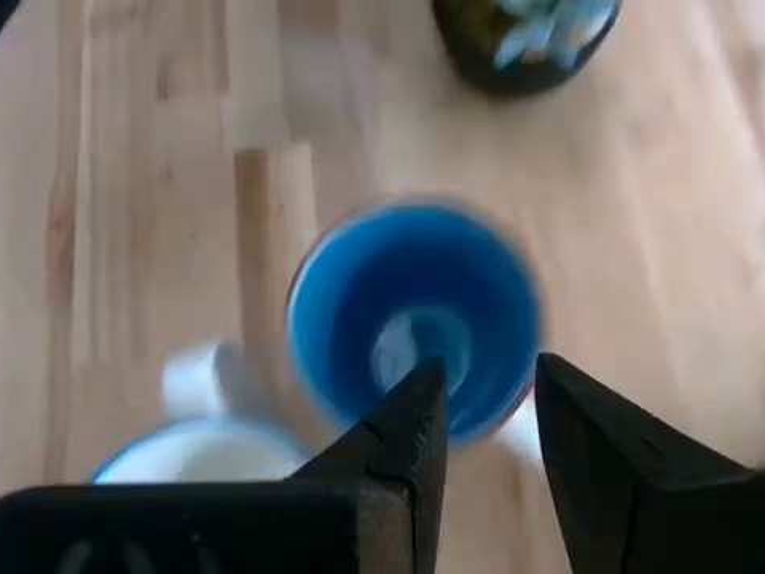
How far must the arm move sideways so the gripper is aligned with the blue mug near column 413, row 289? Left 1.0 inches.
Depth estimate for the blue mug near column 413, row 289, please. 10.0 inches.
